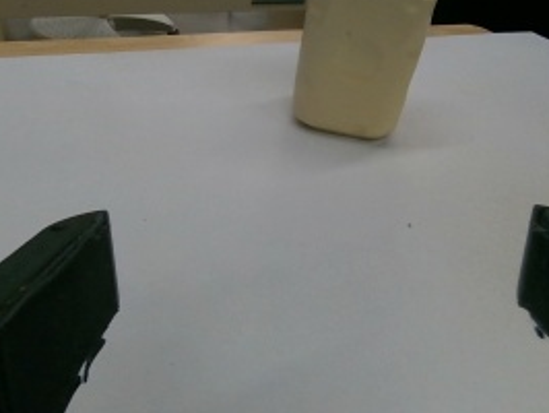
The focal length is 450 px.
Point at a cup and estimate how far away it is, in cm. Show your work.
Location: (372, 1)
Edges: (304, 38), (417, 60)
Size in the image = sqrt((417 - 304)**2 + (60 - 38)**2) = 115 px
Real size ~ 7.9 cm
Distance from the camera = focal length * real size / size in the image = 450 * 7.9 / 115 = 30.9 cm
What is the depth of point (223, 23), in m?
2.096
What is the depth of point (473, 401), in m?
0.189
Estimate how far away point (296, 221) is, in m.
0.266
